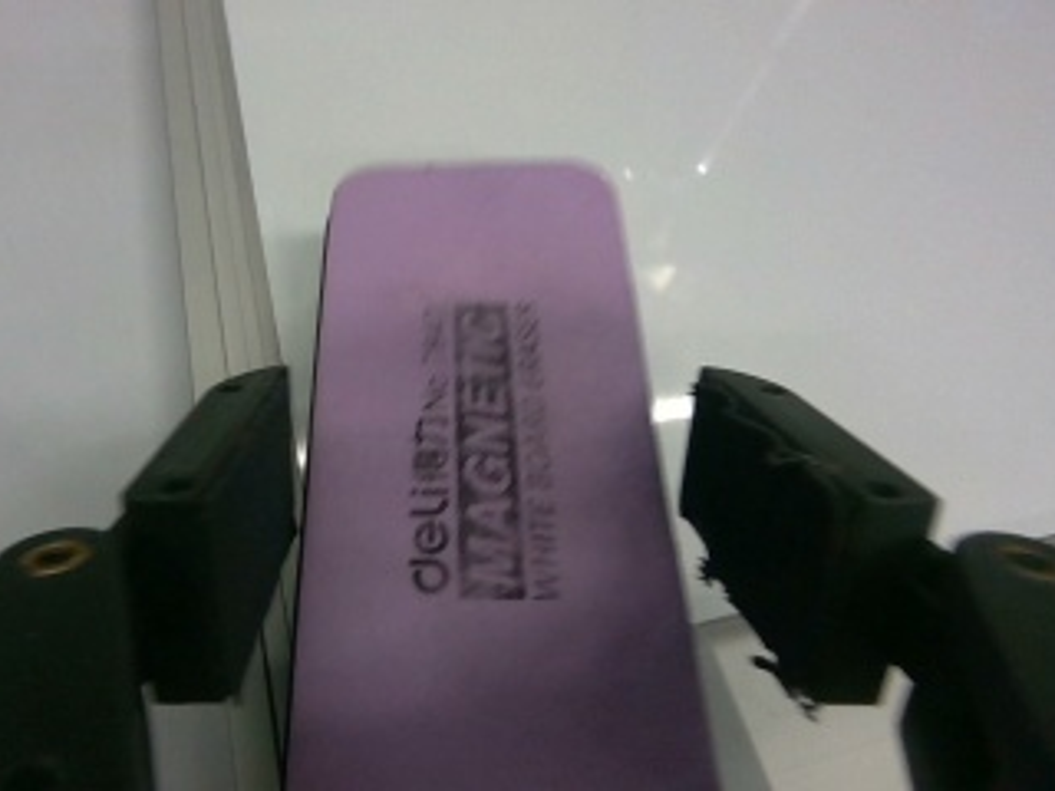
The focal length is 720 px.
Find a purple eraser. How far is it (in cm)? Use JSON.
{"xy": [496, 667], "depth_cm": 7.9}
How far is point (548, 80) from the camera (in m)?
0.197
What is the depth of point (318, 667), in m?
0.079
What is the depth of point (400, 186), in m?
0.112
